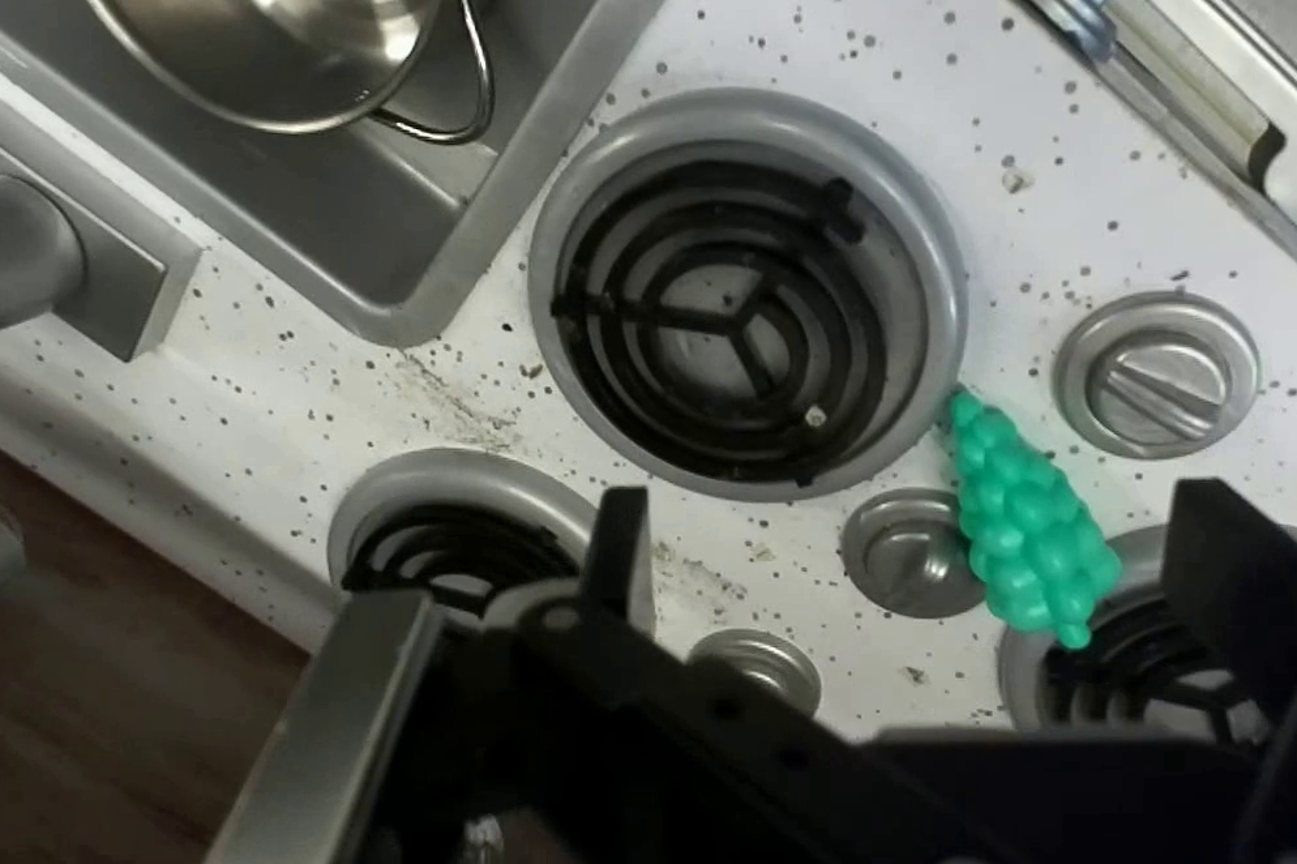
> Check whether the width of the grapes is under 2 cm.
no
> What's the z-distance of the grapes from the camera? Answer in centimetres.
27.1 cm
> Need the grapes's length. Answer in centimetres.
8.4 cm
